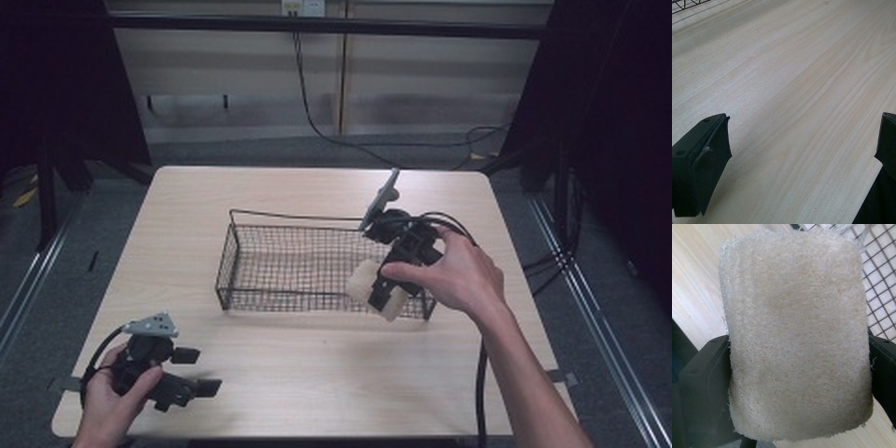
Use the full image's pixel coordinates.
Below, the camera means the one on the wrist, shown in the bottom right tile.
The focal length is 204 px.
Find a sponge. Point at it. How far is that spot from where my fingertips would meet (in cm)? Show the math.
Where the fingertips would meet: at (795, 347), depth ≈ 11.2 cm
Sponge: at (796, 331), depth ≈ 7.2 cm
Ahead = object depth - fingertip depth = 7.2 - 11.2 = -4.0 cm
Right of the fingertips ≈ -0.3 cm
Down from the fingertips ≈ -0.8 cm
Distance = √(ahead² + right² + down²) = √((-4.0)² + (-0.3)² + (-0.8)²) = 4.1 cm
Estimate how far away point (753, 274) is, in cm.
7.0
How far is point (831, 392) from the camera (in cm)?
7.6
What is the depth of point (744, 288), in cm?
7.2
